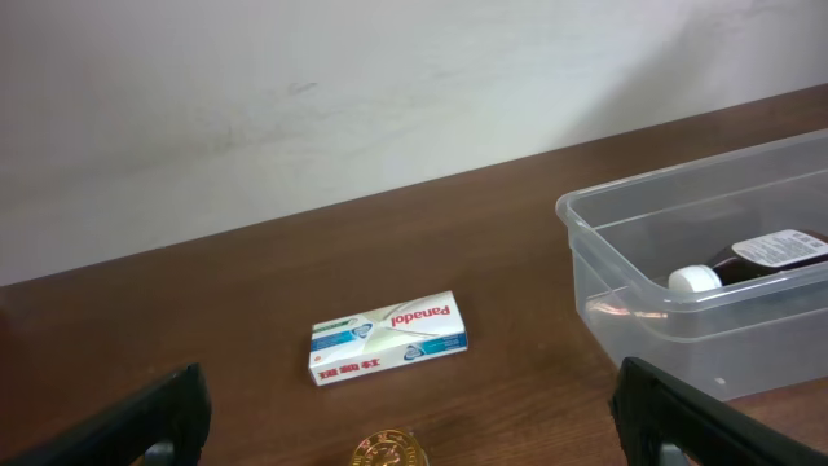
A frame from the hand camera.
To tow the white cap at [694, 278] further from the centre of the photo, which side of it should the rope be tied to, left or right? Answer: right
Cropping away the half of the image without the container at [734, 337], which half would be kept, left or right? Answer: right
